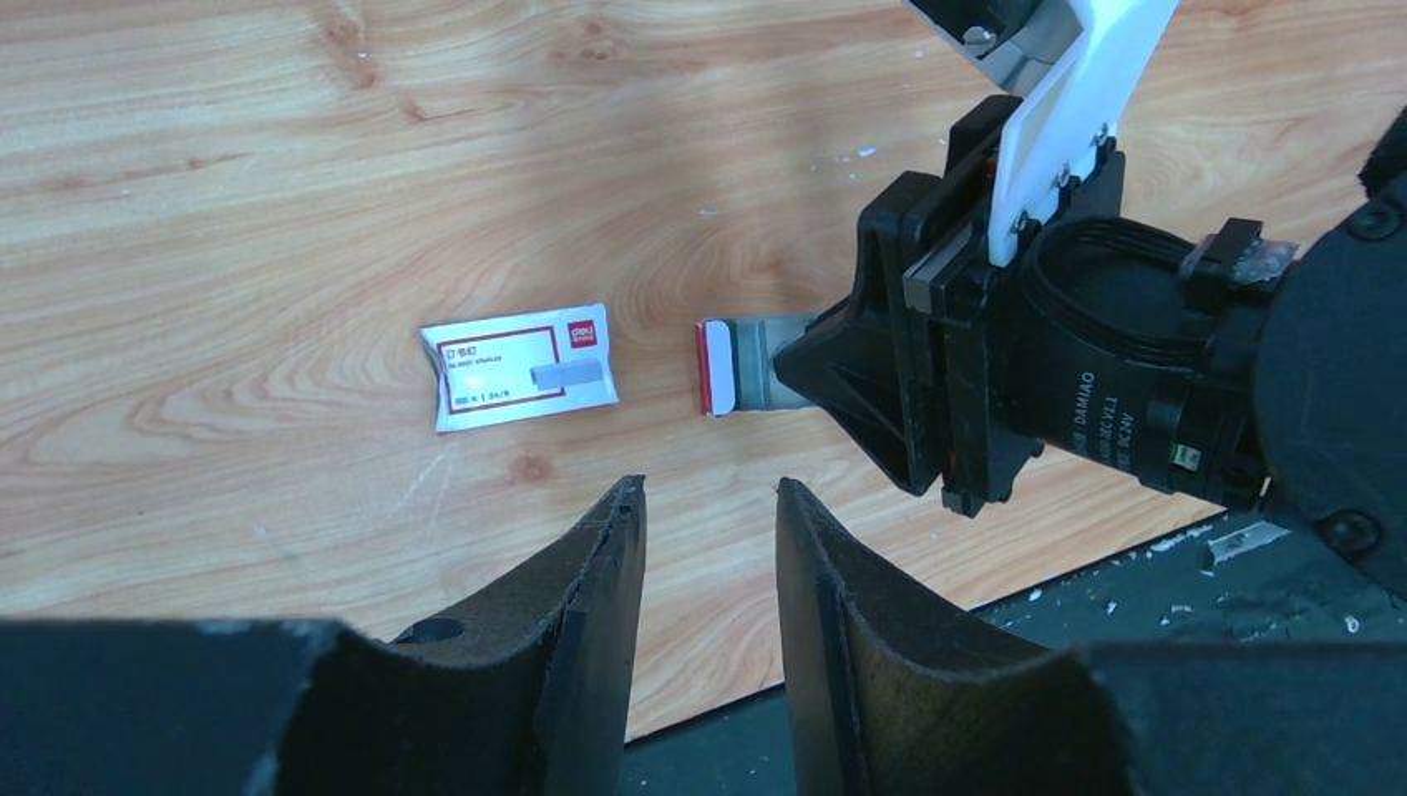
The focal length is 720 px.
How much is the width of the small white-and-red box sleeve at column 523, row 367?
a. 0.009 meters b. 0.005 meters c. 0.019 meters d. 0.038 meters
d.

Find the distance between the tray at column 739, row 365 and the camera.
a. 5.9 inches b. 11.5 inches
b.

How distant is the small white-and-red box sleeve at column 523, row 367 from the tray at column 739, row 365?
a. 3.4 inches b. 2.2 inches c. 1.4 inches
a.

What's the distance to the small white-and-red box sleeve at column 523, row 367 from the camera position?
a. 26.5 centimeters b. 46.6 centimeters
a.

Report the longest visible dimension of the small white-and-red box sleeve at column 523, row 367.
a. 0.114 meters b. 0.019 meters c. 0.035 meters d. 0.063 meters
d.

